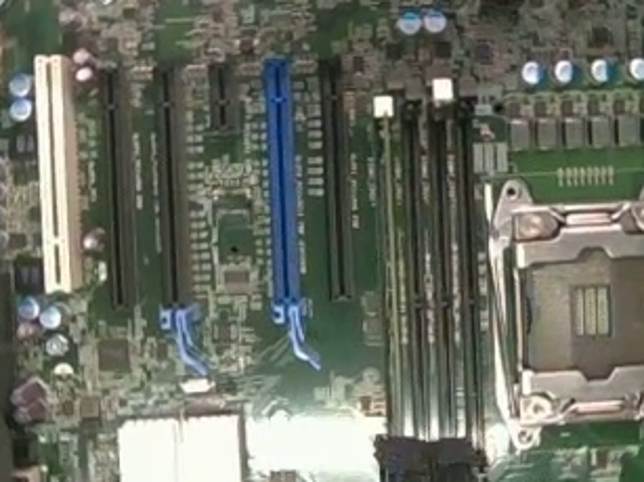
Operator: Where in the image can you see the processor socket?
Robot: (588, 307)
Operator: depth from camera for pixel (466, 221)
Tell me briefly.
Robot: Maybe 32 cm.
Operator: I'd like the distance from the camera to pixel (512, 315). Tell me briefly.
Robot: The depth is 32 cm.
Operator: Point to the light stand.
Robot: There isn't a light stand in this view.
